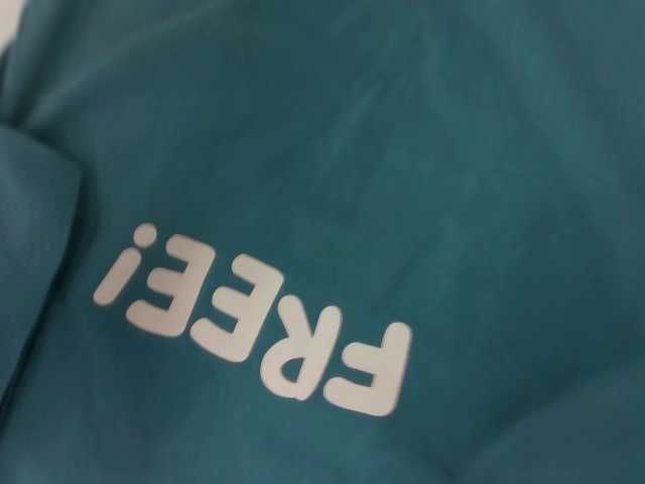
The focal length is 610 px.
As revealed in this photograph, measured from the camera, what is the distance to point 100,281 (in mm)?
352

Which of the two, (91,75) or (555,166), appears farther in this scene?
(91,75)

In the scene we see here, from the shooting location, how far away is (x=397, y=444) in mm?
289

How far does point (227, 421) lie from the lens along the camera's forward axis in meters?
0.309

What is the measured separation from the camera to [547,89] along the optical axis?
1.114 ft

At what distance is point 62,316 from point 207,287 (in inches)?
3.39

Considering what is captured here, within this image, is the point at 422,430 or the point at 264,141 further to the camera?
the point at 264,141

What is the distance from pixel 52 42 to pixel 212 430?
0.291m

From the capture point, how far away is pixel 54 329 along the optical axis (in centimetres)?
34.8

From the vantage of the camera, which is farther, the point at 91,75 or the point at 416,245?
the point at 91,75

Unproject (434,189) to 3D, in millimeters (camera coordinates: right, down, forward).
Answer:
(58, -30, 332)

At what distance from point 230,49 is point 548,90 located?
19.7 centimetres

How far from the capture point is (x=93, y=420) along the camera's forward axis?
322 millimetres

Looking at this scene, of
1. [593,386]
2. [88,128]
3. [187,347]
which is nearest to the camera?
[593,386]

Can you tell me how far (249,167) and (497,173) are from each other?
0.464ft

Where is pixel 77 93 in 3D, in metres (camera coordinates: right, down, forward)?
(-0.166, -0.099, 0.406)

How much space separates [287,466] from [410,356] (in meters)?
0.079

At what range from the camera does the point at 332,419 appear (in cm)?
29.9

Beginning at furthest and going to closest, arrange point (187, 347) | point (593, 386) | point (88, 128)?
point (88, 128)
point (187, 347)
point (593, 386)

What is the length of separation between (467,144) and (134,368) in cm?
21.8

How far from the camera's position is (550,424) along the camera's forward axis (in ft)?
0.919

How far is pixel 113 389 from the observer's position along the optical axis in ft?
1.072

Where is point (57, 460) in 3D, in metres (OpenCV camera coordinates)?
(-0.140, 0.112, 0.319)
